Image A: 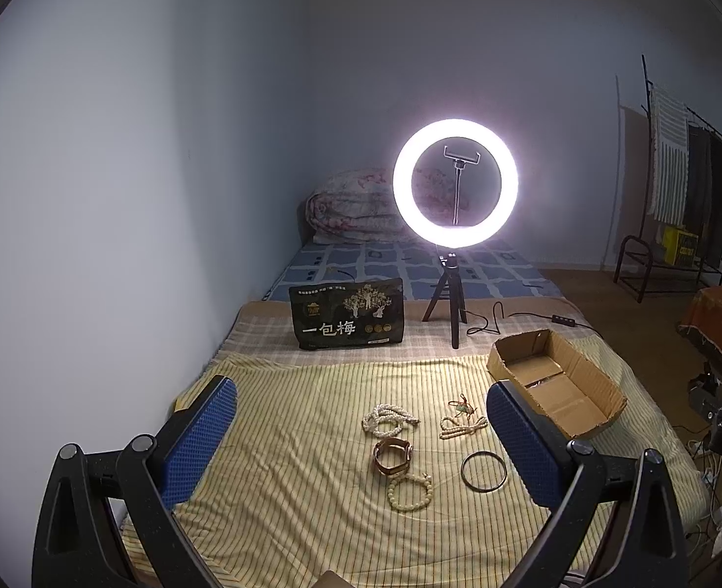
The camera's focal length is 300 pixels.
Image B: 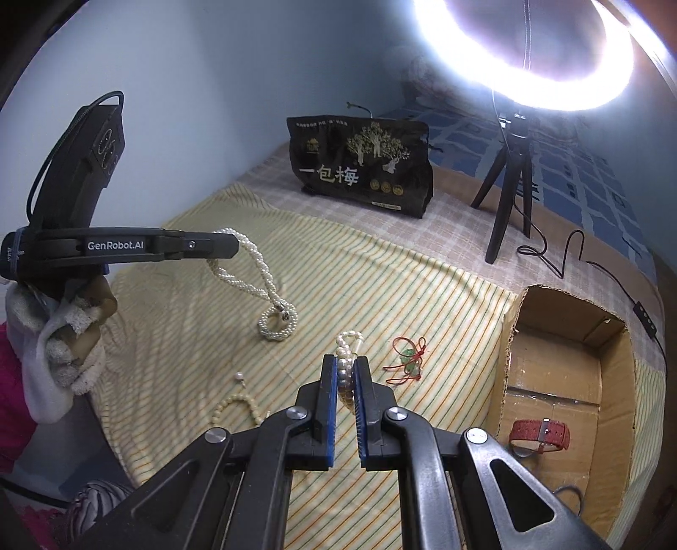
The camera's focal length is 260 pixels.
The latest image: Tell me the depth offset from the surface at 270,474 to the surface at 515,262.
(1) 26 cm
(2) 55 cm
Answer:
1
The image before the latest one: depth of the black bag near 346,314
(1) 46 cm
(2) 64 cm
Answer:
2
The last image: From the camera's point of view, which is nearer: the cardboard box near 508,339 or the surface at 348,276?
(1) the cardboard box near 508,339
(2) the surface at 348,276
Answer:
1
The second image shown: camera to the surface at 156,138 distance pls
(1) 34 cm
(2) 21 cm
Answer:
1
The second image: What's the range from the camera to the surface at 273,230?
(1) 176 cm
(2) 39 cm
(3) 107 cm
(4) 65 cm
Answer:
2
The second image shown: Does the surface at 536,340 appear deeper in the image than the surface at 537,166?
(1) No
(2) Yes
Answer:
1
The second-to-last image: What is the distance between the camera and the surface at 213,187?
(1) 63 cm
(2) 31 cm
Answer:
1
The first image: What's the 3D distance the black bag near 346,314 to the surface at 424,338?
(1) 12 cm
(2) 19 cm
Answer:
2
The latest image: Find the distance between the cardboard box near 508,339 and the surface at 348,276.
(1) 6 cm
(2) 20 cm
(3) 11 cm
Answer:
2
